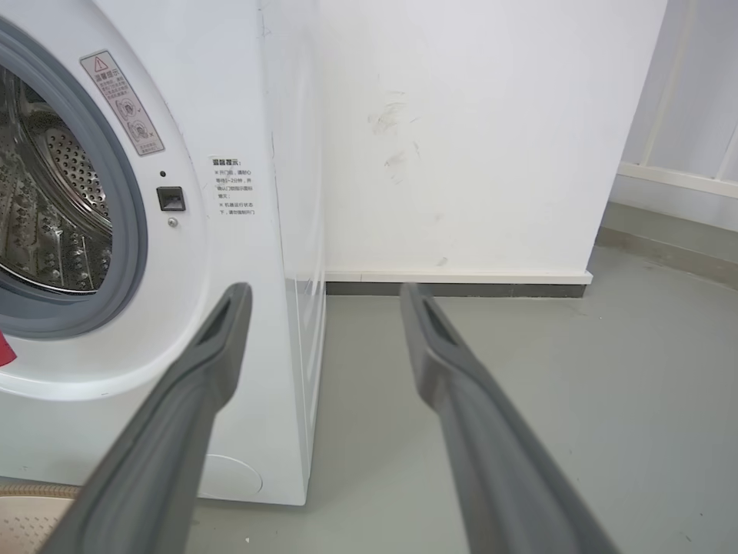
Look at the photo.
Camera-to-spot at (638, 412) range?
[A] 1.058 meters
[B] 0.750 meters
[B]
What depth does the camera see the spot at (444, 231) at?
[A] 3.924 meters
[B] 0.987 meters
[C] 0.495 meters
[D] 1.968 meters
[B]
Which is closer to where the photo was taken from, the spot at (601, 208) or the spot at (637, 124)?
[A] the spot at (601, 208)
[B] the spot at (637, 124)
[A]
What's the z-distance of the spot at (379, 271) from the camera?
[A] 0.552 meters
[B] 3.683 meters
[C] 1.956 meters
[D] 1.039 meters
[D]
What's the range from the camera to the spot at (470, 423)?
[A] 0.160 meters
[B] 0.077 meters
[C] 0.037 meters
[B]
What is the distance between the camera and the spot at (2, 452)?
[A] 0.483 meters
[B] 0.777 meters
[A]
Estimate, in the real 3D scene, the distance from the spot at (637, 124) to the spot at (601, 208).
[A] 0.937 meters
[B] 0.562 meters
[B]
